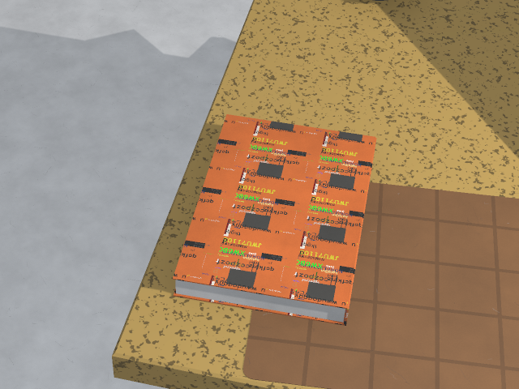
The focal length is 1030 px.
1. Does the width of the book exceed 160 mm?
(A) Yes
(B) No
B
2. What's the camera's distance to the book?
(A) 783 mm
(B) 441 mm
A
